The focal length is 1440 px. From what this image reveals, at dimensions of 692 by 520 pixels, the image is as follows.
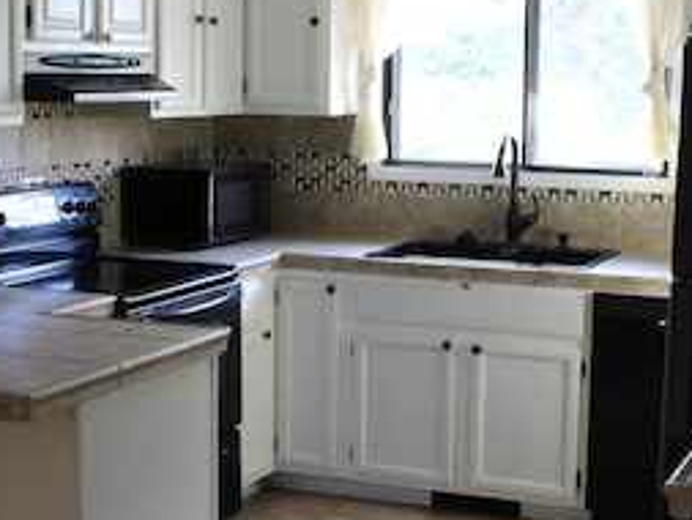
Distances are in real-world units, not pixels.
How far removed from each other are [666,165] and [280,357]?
154 centimetres

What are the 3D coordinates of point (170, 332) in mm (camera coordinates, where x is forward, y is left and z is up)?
(3573, 429, -178)

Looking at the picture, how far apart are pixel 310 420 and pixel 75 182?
1.18 metres

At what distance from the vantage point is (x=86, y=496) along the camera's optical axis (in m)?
3.22

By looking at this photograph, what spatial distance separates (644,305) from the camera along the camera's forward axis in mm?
4641

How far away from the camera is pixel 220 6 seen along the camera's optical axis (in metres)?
5.31

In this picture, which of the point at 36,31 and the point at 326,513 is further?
the point at 326,513

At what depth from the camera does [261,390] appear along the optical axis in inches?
200

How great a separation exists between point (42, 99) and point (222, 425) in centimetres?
123

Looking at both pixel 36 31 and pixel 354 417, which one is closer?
pixel 36 31

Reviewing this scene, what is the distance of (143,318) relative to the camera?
14.2 ft

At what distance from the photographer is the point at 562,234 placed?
5304mm

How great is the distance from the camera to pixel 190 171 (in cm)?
519

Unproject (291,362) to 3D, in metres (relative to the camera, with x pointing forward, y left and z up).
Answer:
(5.18, 0.19, -0.37)

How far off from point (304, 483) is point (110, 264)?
3.67 feet

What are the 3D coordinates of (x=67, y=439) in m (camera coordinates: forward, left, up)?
(3.21, 0.61, -0.39)

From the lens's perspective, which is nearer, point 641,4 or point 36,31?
point 36,31

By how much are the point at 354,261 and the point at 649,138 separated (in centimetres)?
114

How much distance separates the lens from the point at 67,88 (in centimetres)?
427

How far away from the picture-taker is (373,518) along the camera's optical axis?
5.03 metres

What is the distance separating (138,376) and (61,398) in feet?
0.89
